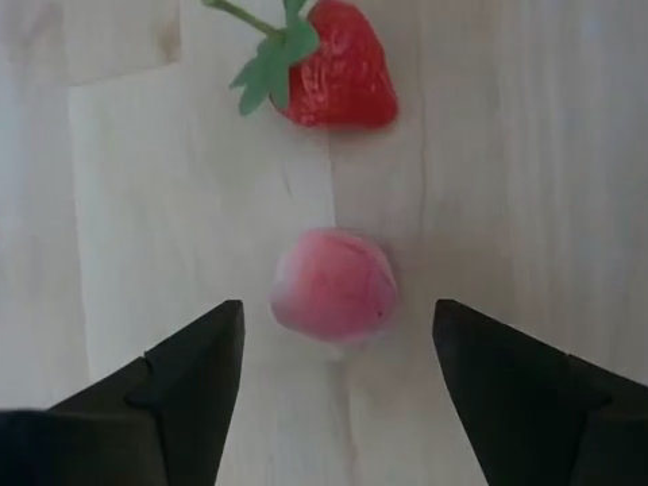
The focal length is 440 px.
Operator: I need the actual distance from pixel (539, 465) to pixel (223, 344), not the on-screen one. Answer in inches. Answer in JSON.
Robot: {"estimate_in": 2.3}
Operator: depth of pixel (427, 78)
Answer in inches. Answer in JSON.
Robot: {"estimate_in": 4.9}
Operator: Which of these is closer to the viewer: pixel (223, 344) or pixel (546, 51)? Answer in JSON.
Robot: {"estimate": "pixel (223, 344)"}
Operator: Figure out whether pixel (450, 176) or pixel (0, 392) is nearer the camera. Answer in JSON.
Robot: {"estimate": "pixel (450, 176)"}
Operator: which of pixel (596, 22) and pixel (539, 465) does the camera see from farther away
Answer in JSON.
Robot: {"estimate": "pixel (596, 22)"}
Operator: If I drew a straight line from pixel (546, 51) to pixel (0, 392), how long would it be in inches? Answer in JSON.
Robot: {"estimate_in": 8.6}
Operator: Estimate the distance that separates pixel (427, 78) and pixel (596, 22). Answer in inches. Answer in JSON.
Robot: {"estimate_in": 1.7}
